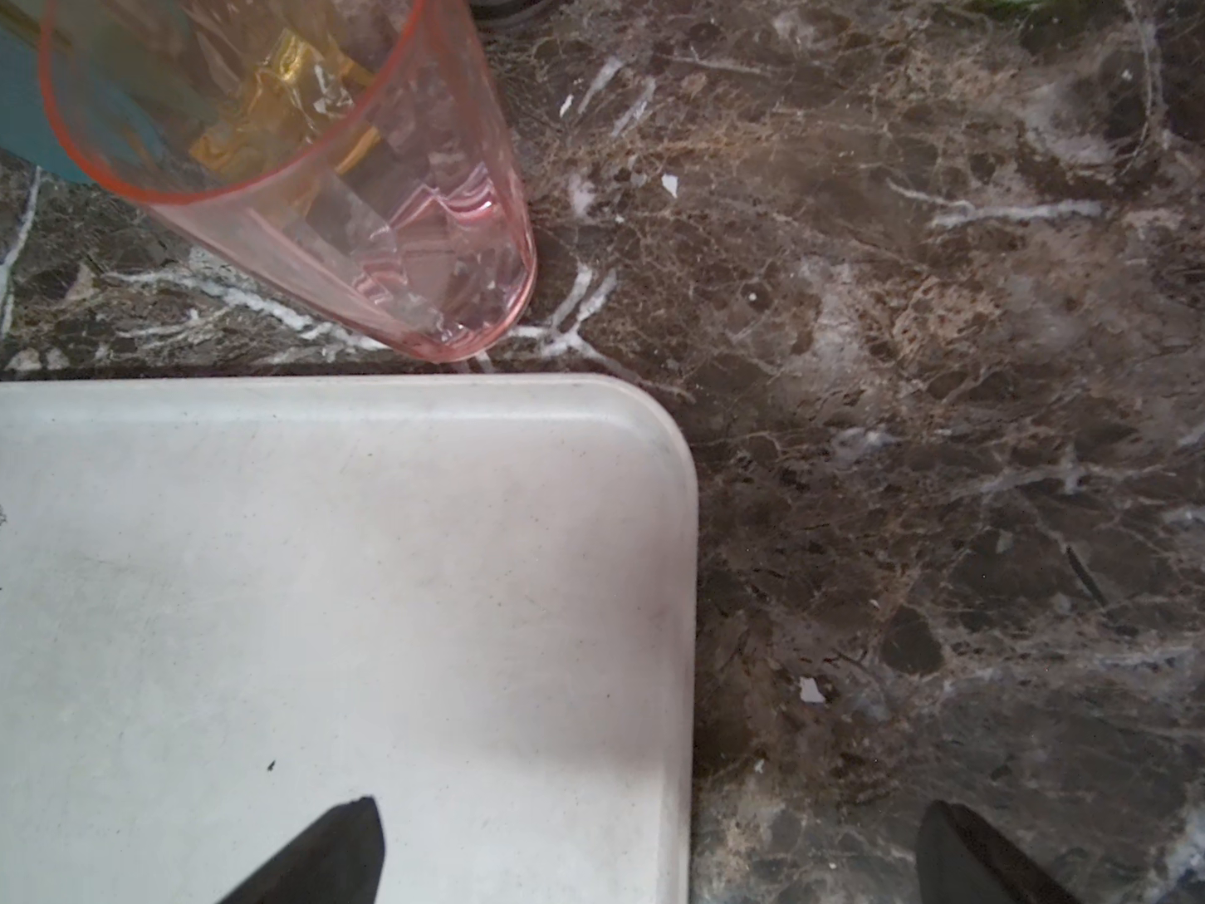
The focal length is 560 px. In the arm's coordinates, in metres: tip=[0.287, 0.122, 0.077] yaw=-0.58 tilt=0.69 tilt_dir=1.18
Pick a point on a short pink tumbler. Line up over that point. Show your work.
Short pink tumbler: at (355, 119)
Where the gripper would land: (678, 767)
Offset right in the picture ≈ -0.046 m
Offset up in the picture ≈ 0.111 m
Picture right, in the arm's axes = (cos(yaw), sin(yaw)) = (cos(-0.58), sin(-0.58)) = (0.836, -0.548)
Picture up, in the arm's axes = (-sin(yaw), cos(yaw)) = (0.548, 0.836)
Move = offset right * picture right + offset up * picture up = -0.046 * (0.836, -0.548) + 0.111 * (0.548, 0.836) = (0.022, 0.118) m
New position = tip + move = (0.287, 0.122) + (0.022, 0.118) = (0.309, 0.240) m
Distance to move = sqrt(0.022^2 + 0.118^2) = 0.120 m
Lined up before moving (within 0.02 m)? 0.120 >= 0.02, so no
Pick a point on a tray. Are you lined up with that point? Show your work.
Tray: at (261, 600)
Where the gripper would land: (678, 767)
Offset right in the picture ≈ -0.137 m
Offset up in the picture ≈ 0.041 m
Picture right, in the arm's axes = (cos(yaw), sin(yaw)) = (cos(-0.58), sin(-0.58)) = (0.836, -0.548)
Picture up, in the arm's axes = (-sin(yaw), cos(yaw)) = (0.548, 0.836)
Move = offset right * picture right + offset up * picture up = -0.137 * (0.836, -0.548) + 0.041 * (0.548, 0.836) = (-0.092, 0.109) m
New position = tip + move = (0.287, 0.122) + (-0.092, 0.109) = (0.195, 0.231) m
Distance to move = sqrt((-0.092)^2 + 0.109^2) = 0.143 m
Lined up (within 0.02 m)? 0.143 >= 0.02, so no
